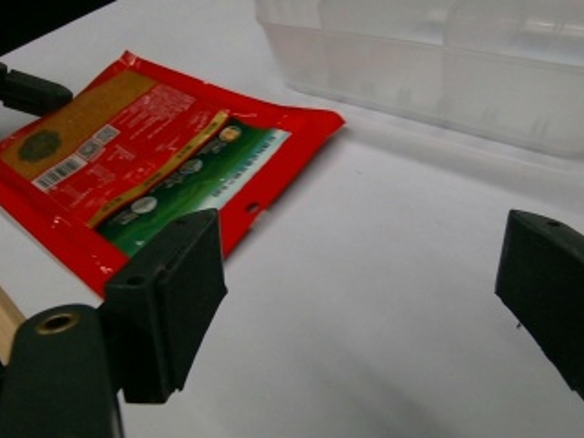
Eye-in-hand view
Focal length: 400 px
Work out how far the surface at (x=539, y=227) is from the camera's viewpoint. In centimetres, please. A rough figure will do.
8 cm
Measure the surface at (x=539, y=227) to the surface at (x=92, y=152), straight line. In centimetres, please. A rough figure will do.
28 cm
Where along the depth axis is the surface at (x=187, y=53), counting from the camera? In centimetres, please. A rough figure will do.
37 cm
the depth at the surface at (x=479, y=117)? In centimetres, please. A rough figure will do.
20 cm
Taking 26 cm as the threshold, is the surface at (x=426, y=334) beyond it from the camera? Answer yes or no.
No
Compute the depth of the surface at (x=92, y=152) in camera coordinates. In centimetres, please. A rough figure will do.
28 cm
